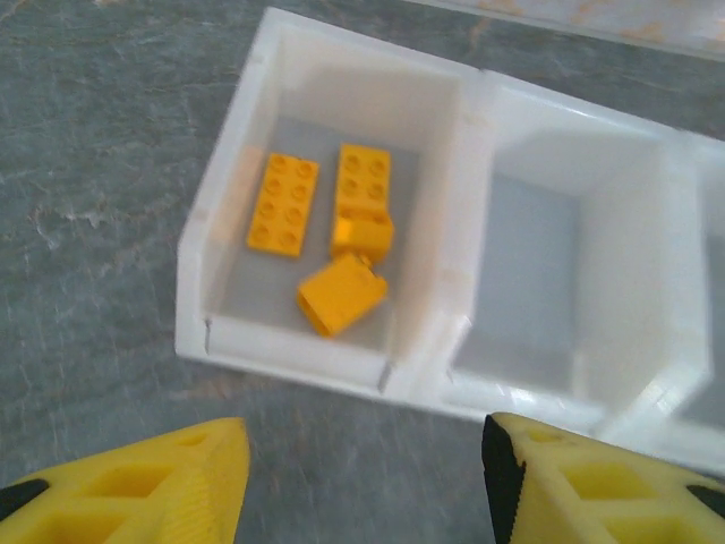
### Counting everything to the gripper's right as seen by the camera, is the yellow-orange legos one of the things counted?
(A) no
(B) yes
A

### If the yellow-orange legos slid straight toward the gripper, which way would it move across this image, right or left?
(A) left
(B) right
B

